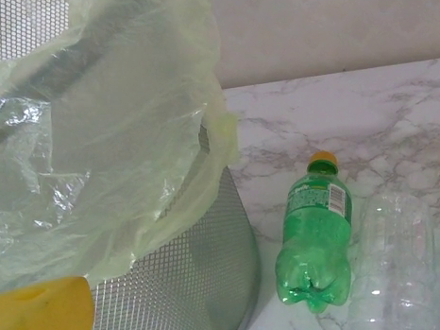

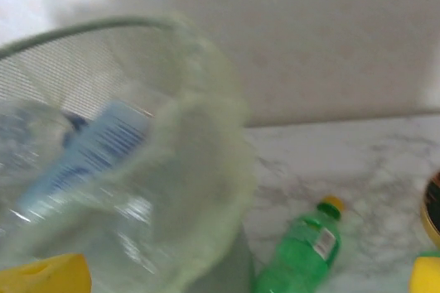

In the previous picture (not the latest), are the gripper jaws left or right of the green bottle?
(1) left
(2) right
1
